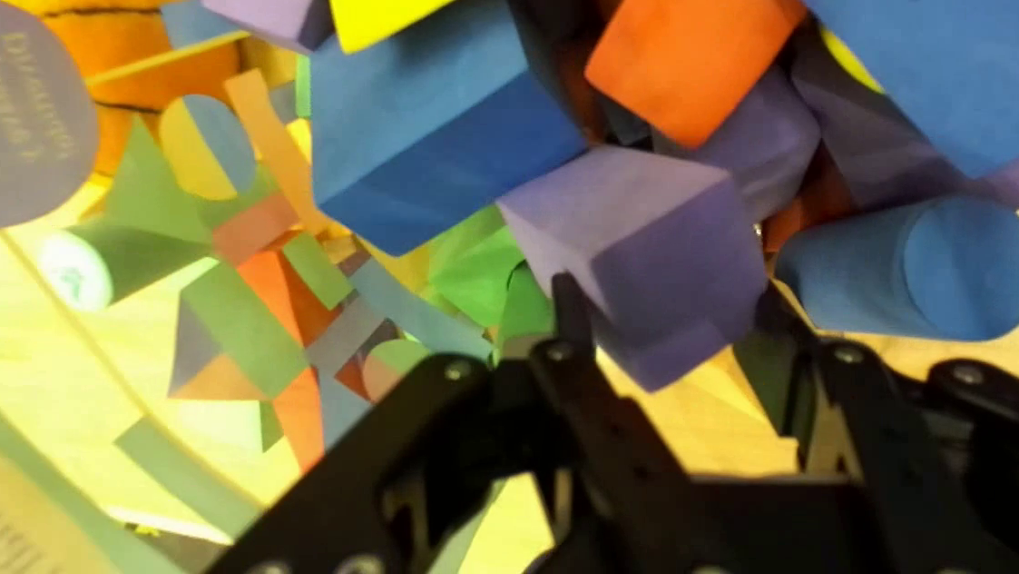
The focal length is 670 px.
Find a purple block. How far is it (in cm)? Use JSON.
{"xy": [631, 221], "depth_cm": 14.8}
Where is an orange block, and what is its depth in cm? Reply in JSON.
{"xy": [680, 7], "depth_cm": 16.5}
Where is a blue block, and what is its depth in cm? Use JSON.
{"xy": [483, 136], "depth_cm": 17.8}
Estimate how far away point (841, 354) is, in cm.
12.5
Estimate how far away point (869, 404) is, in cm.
10.3
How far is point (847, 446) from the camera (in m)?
0.096
